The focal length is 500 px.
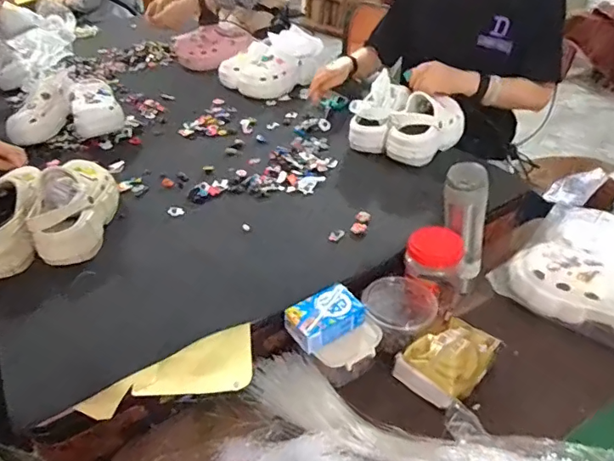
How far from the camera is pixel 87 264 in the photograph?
2.737ft

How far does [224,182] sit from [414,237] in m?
0.406

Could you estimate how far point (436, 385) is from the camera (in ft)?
2.358

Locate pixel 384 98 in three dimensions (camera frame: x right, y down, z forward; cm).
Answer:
(16.5, -28.3, 108.1)

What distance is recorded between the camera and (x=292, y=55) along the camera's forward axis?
4.644ft

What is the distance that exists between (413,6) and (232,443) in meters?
1.219

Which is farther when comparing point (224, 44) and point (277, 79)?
point (224, 44)

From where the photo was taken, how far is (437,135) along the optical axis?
41.84 inches

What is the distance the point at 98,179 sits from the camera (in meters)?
0.905

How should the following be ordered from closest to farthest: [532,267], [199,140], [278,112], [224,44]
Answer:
[532,267]
[199,140]
[278,112]
[224,44]

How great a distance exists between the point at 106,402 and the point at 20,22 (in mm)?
1478

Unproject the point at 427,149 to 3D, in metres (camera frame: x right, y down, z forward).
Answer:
(0.250, -0.168, 1.054)

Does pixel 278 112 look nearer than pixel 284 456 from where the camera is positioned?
No

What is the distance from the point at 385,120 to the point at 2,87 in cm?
120.5

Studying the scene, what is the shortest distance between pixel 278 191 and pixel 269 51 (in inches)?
24.47

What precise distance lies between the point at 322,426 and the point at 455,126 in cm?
71.5

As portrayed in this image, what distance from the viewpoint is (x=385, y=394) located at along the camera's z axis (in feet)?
2.505

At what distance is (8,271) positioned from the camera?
80.5 cm

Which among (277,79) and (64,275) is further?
(277,79)

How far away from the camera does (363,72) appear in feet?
4.723

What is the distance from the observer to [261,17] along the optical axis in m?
1.651

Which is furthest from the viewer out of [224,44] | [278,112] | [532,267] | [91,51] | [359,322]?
[91,51]

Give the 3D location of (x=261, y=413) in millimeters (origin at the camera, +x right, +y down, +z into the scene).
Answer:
(-65, 264, 716)
